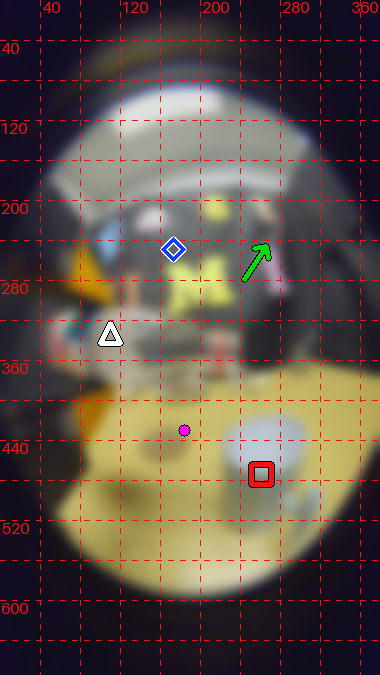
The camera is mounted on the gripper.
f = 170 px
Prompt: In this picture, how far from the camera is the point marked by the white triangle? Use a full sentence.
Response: The camera sees the point marked by the white triangle at a depth of 9.4 centimetres.

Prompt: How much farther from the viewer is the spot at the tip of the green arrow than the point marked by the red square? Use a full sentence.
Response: The additional distance from the camera to the spot at the tip of the green arrow, beyond the point marked by the red square, is 75.4 centimetres.

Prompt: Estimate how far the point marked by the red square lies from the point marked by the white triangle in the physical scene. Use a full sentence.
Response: The real-world distance between the point marked by the white triangle and the point marked by the red square is approximately 12.4 centimetres.

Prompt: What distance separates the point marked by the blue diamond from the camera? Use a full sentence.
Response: The image puts the point marked by the blue diamond at a depth of 92.4 centimetres.

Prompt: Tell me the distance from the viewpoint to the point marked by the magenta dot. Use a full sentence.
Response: The point marked by the magenta dot is at a depth of 35.4 centimetres.

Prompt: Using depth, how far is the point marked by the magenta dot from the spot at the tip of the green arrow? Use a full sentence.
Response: The point marked by the magenta dot and the spot at the tip of the green arrow are 107.1 centimetres apart.

